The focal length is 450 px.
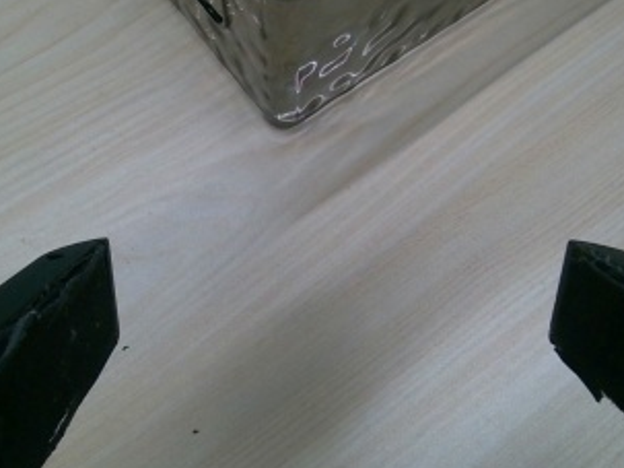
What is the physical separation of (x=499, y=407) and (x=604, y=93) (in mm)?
150

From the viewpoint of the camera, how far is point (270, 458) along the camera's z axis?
158 millimetres

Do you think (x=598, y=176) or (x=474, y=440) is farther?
(x=598, y=176)

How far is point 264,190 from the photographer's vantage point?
0.187 metres

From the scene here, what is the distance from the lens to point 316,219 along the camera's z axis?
0.606 feet

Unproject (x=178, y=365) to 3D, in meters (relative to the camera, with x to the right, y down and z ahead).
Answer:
(-0.050, 0.049, 0.165)

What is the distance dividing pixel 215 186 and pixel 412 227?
8.4 centimetres

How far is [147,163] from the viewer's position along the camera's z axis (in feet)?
0.616

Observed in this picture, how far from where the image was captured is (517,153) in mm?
198

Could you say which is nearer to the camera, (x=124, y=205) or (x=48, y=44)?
(x=124, y=205)

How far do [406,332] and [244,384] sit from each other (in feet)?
0.212

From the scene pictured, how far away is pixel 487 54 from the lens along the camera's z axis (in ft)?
0.698

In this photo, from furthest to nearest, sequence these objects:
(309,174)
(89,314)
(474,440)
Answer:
1. (309,174)
2. (474,440)
3. (89,314)

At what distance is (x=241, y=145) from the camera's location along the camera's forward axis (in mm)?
192

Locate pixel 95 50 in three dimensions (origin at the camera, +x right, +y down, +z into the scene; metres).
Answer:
(-0.101, -0.086, 0.203)

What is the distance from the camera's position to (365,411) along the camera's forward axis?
16.5 centimetres

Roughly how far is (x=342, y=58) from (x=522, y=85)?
0.093 metres

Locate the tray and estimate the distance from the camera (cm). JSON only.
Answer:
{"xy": [320, 46], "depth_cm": 15.2}
